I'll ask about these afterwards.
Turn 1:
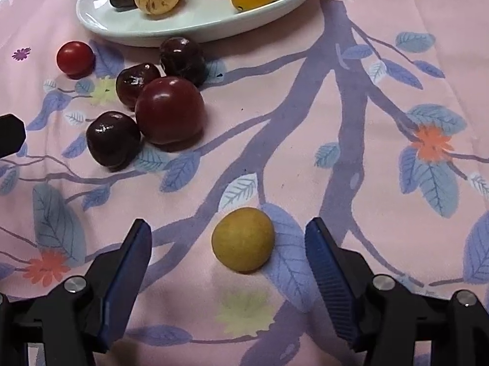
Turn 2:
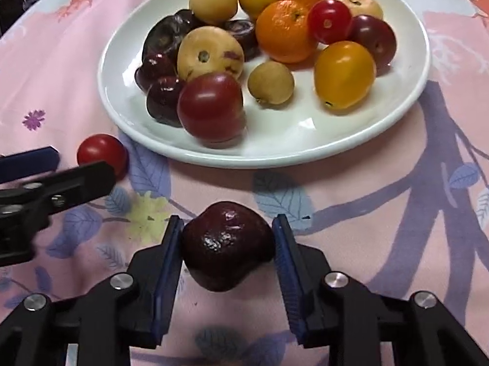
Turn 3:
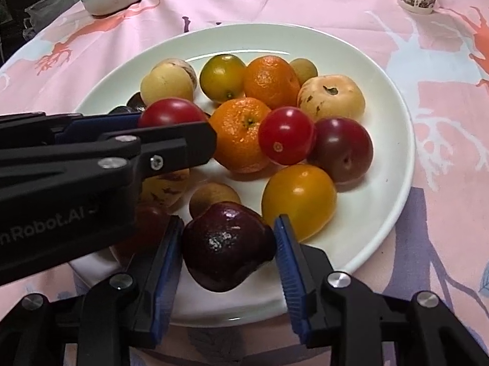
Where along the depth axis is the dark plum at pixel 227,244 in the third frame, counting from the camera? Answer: 10.3 cm.
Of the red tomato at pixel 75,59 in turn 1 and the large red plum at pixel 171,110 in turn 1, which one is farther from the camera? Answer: The red tomato, by depth.
